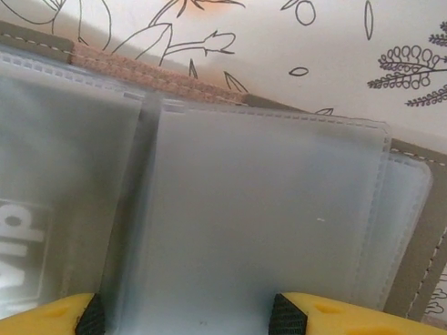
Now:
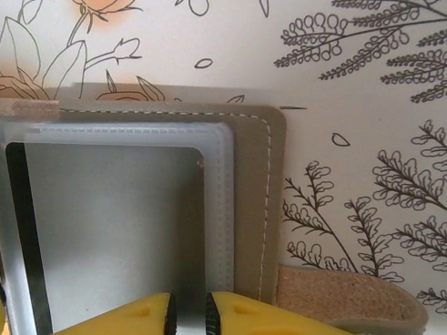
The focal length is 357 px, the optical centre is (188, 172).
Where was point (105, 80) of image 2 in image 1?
[187, 70]
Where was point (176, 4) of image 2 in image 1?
[282, 8]
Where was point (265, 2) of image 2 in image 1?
[370, 25]
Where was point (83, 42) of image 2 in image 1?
[169, 25]
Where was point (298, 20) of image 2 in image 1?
[396, 48]
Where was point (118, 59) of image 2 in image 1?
[207, 51]
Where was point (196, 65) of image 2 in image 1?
[290, 72]
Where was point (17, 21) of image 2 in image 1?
out of view
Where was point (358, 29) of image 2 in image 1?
out of view
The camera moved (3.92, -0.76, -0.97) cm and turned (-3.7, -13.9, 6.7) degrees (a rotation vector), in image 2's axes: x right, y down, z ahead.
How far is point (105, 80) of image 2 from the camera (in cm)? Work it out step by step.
In image 1: (187, 70)
Lens distortion: small
Without the rotation = (187, 70) rotated by (3.7, 13.9, -6.7) degrees = (262, 37)
Shift in x = 262 - 105 = 157 px
Pixels from centre = 262 - 188 = 74 px
Depth = (focal length × move right - pixels from centre × move ahead) / shift = (357 × 3.92 - 74 × (-0.97)) / 157 = (1399.44 - (-71.78)) / 157 = 1471.22 / 157 = 9.4 cm
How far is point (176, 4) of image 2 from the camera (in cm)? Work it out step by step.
In image 1: (282, 8)
Lens distortion: small
Without the rotation = (282, 8) rotated by (3.7, 13.9, -6.7) degrees = (363, -55)
Shift in x = 363 - 176 = 187 px
Pixels from centre = 363 - 188 = 175 px
Depth = (focal length × move right - pixels from centre × move ahead) / shift = (357 × 3.92 - 175 × (-0.97)) / 187 = (1399.44 - (-169.75)) / 187 = 1569.19 / 187 = 8.4 cm
